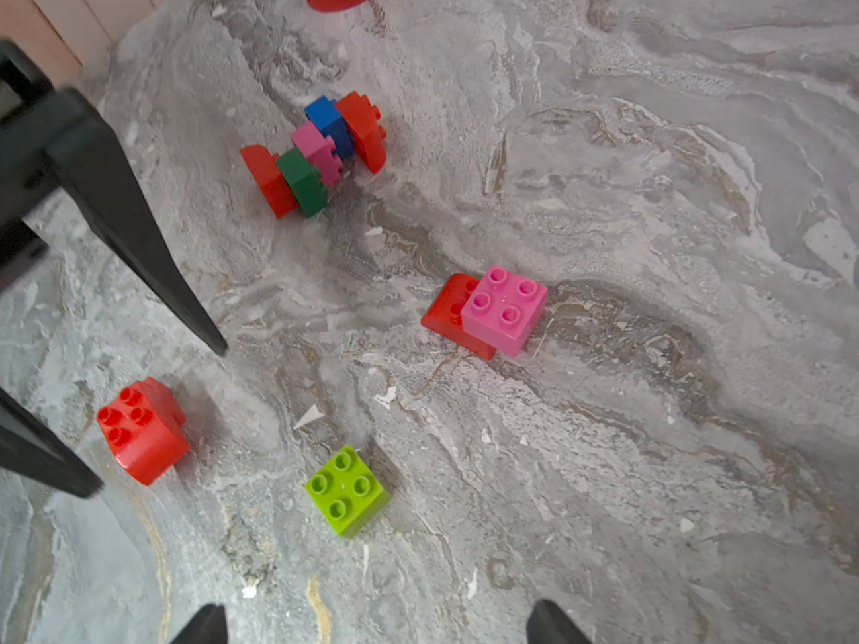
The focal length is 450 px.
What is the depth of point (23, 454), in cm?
15.4
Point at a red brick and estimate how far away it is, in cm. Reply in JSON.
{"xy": [142, 430], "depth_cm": 25.7}
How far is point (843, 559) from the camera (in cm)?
18.8
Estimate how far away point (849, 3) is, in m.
0.29
